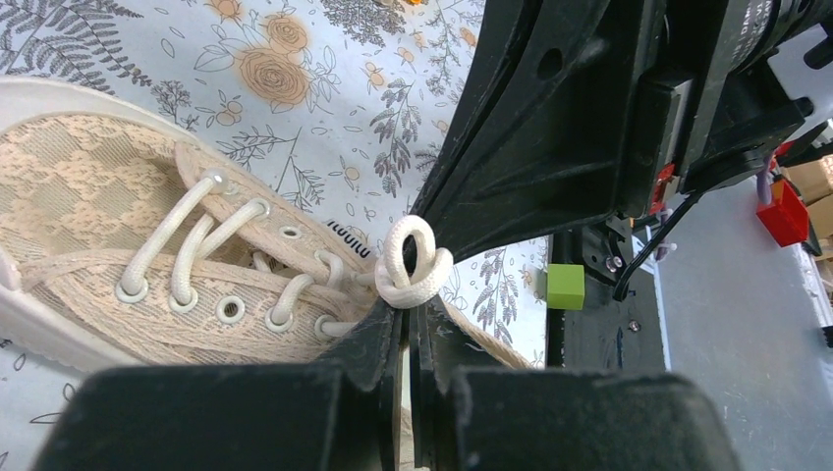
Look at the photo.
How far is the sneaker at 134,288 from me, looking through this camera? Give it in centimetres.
13.0cm

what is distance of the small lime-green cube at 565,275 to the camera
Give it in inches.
12.1in

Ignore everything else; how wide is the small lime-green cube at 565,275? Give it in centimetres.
2.5cm

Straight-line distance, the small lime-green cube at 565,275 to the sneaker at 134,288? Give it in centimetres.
26.5cm

